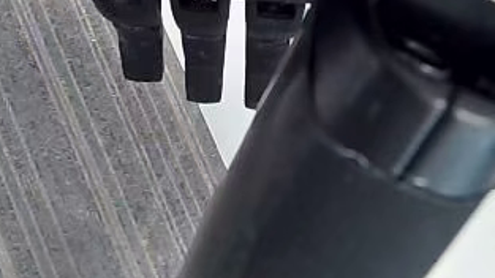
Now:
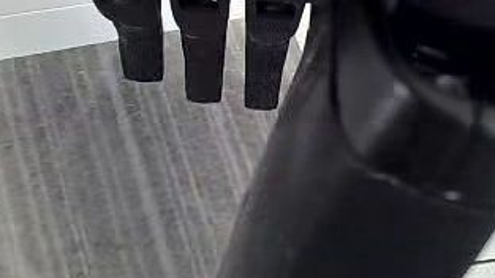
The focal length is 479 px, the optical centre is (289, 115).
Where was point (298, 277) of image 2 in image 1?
on the gripper
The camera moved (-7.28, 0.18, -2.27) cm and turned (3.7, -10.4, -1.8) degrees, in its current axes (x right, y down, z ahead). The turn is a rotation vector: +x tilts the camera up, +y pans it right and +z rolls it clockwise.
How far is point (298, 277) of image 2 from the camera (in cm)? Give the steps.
Same point in image 1: it moves with the camera, so can't triangulate
Estimated depth ≈ 6.5 cm
